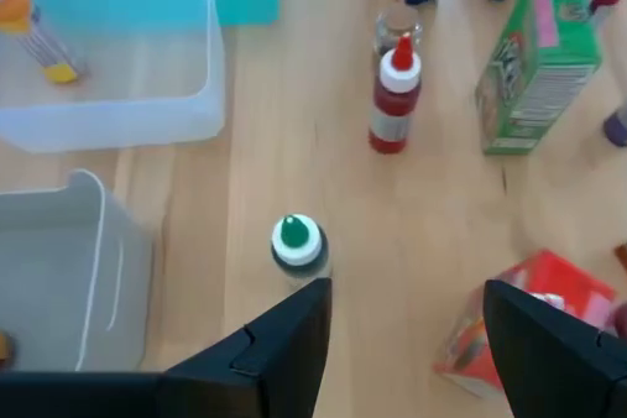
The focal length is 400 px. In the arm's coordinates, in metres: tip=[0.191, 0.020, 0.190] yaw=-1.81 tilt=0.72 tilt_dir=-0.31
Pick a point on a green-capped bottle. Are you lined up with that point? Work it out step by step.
Green-capped bottle: pixel (301, 257)
Going straight down, the gripper lands at: (369, 351)
Gap right in the image: about -0.043 m
Gap up in the image: about 0.044 m
Image right, in the arm's axes = (cos(yaw), sin(yaw)) = (cos(-1.81), sin(-1.81)) = (-0.237, -0.972)
Image up, in the arm's axes = (-sin(yaw), cos(yaw)) = (0.972, -0.237)
Move = gap right * image right + gap up * image up = -0.043 * (-0.237, -0.972) + 0.044 * (0.972, -0.237) = (0.053, 0.031) m
Goal = tip + move = (0.191, 0.020) + (0.053, 0.031) = (0.244, 0.051) m
Distance to move = sqrt(0.053^2 + 0.031^2) = 0.061 m
Lined up (within 0.02 m)? 0.061 >= 0.02, so no
